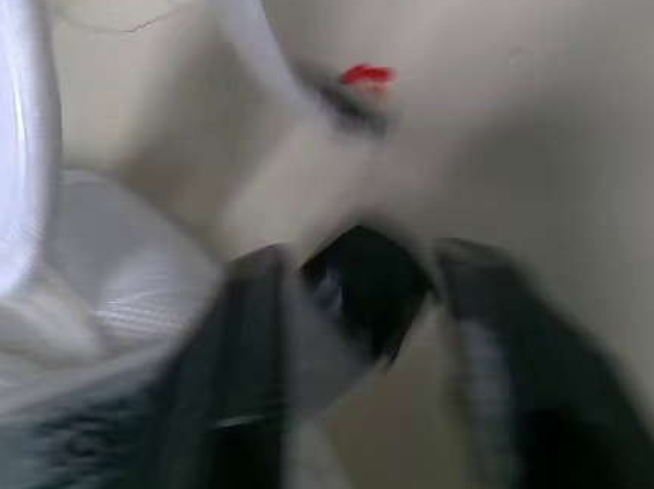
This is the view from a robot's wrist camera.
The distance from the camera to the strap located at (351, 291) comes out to 98 millimeters.
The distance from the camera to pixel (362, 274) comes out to 100 millimeters.
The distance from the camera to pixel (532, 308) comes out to 80 millimeters.
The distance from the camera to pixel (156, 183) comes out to 151 millimeters.
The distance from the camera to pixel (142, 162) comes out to 155 millimeters.
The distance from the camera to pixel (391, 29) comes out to 148 millimeters.
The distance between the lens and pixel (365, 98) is 144 millimeters.
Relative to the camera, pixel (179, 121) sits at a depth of 157 millimeters.
